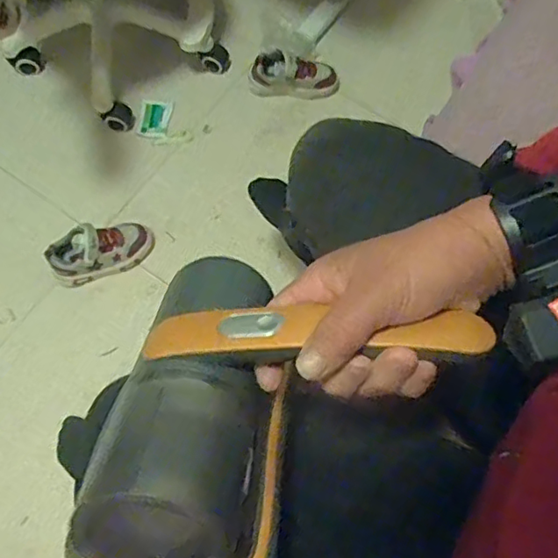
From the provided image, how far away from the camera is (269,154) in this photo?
53.15 inches

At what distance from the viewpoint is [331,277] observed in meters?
0.290

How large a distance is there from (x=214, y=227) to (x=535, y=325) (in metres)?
1.049

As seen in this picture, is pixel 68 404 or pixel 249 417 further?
pixel 68 404

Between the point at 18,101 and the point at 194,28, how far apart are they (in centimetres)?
46.2

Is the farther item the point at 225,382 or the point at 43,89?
the point at 43,89

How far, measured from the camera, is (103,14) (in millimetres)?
1308

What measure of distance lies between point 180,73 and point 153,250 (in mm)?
467

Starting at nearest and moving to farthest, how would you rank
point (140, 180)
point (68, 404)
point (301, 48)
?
1. point (68, 404)
2. point (140, 180)
3. point (301, 48)

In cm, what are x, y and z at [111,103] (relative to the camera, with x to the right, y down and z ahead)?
(-37.9, -39.7, 130.7)

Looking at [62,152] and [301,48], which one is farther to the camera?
[301,48]

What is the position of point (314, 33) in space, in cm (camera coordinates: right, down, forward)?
(8.9, -61.5, 144.4)

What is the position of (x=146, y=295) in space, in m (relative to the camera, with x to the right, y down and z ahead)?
(-0.272, 0.033, 1.183)

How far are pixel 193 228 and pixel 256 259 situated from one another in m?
0.156

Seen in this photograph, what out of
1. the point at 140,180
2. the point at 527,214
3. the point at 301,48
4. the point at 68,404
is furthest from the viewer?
the point at 301,48

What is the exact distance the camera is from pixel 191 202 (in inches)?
50.46

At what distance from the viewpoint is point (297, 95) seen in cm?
137.8

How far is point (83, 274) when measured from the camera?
113.2 cm

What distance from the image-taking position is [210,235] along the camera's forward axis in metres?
1.262

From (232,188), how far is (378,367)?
3.554 feet

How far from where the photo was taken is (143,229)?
119.5cm

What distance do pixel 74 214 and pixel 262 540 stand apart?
1088 millimetres

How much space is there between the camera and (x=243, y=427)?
286 millimetres
